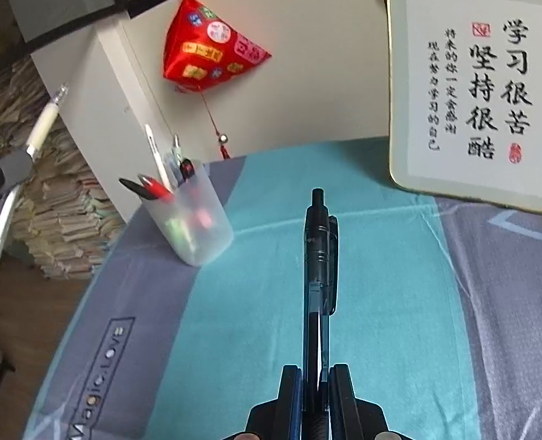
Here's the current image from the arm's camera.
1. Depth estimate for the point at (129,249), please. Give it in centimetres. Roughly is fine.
44
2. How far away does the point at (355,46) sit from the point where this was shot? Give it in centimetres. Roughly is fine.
57
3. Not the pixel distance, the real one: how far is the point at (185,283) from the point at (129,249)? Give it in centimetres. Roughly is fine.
14
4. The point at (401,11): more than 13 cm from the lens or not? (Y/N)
Y
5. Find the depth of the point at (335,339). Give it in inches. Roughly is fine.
10
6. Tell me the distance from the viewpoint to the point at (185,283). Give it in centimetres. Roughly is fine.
35
